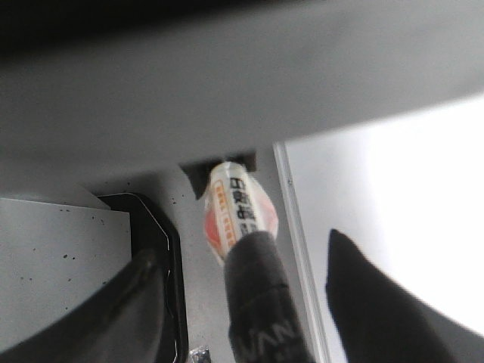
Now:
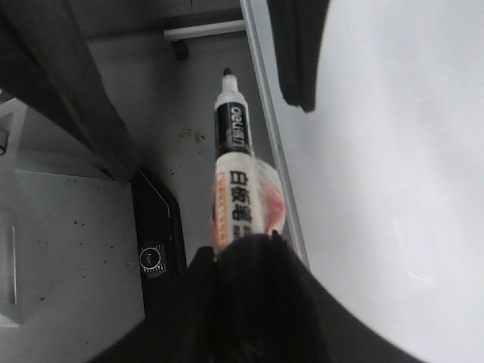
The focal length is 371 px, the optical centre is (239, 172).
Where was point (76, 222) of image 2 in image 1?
[65, 256]
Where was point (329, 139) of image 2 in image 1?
[346, 177]
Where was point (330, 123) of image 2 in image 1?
[348, 159]
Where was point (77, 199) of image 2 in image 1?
[68, 230]
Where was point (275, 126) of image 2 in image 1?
[284, 159]
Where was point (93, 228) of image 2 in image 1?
[84, 261]
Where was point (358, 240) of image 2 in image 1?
hidden
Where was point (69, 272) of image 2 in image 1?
[53, 312]
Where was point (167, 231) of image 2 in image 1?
[165, 265]
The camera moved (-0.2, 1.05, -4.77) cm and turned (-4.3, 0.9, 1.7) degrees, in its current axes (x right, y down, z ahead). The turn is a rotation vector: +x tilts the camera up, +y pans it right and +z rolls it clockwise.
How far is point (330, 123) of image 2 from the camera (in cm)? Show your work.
Same point in image 1: (348, 159)
Lens distortion: small
Corrected for the turn = (348, 159) rotated by (4.3, -0.9, -1.7) degrees = (341, 128)
Shift in x = 341 − 330 = 11 px
Pixels from centre = 341 − 239 = 102 px
Depth = (focal length × move right − pixels from centre × move ahead) / shift = (371 × (-0.2) − 102 × (-4.77)) / 11 = (-74.2 − (-486.54)) / 11 = 412.34 / 11 = 37.5 cm
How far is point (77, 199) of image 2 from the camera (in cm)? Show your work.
Same point in image 1: (68, 230)
Lens distortion: small
Corrected for the turn = (68, 230) rotated by (4.3, -0.9, -1.7) degrees = (64, 207)
Shift in x = 64 − 77 = -13 px
Pixels from centre = 64 − 239 = -175 px
Depth = (focal length × move right − pixels from centre × move ahead) / shift = (371 × (-0.2) − (-175) × (-4.77)) / (-13) = (-74.2 − 834.75) / (-13) = -908.95 / (-13) = 69.9 cm
